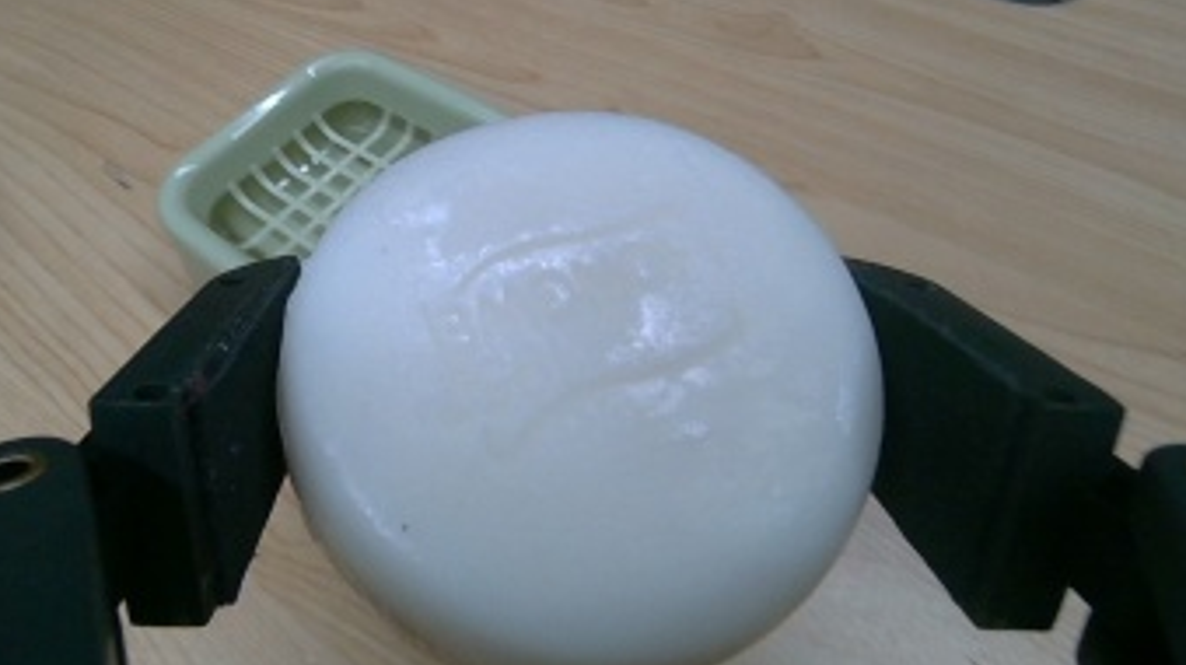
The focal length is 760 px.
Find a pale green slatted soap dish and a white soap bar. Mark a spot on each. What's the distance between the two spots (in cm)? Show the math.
Pale green slatted soap dish: pixel (257, 194), depth ≈ 22.2 cm
White soap bar: pixel (579, 376), depth ≈ 7.3 cm
Gap in the image plane ≈ 8.5 cm
Depth gap = 22.2 - 7.3 = 14.9 cm
Distance = sqrt(gap in the image plane^2 + depth gap^2) = sqrt(8.5^2 + 14.9^2) = 17.2 cm
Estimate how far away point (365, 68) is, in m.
0.23
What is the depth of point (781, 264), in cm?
7.9
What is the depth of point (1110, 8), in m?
0.28
